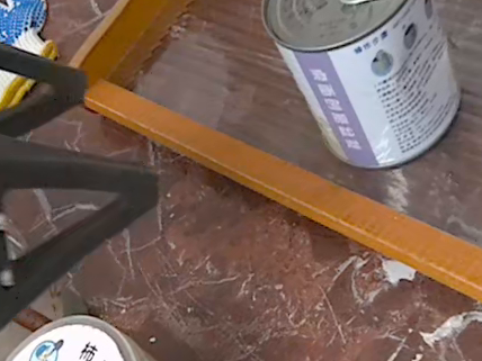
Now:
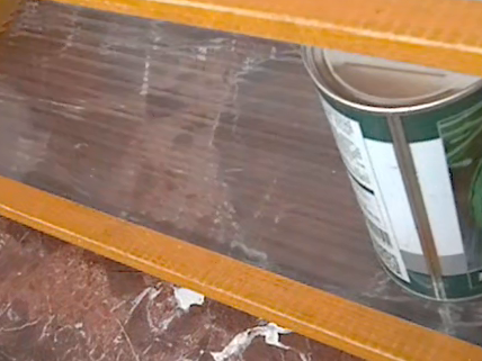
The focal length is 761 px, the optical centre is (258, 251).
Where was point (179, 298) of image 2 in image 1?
[388, 271]
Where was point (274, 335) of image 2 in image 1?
out of view
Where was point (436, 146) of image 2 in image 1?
out of view
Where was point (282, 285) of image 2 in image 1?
out of view
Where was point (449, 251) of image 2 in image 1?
out of view
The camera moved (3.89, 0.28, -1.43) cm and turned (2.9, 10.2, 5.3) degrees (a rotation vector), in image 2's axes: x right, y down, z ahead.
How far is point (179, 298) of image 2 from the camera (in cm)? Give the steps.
Match in image 1: (388, 271)
Lens distortion: small
Without the rotation = (388, 271) rotated by (-2.9, -10.2, -5.3) degrees = (255, 303)
Disparity in x = 255 - 179 = 76 px
Pixels from centre = 255 - 258 = -3 px
Depth = (focal length × move right - pixels from centre × move ahead) / disparity = (761 × 3.89 - (-3) × (-1.43)) / 76 = (2960.29 - 4.29) / 76 = 2956 / 76 = 38.9 cm
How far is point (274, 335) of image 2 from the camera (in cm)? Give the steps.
Match in image 1: out of view, so can't triangulate
Depth by eye ≈ 36.7 cm
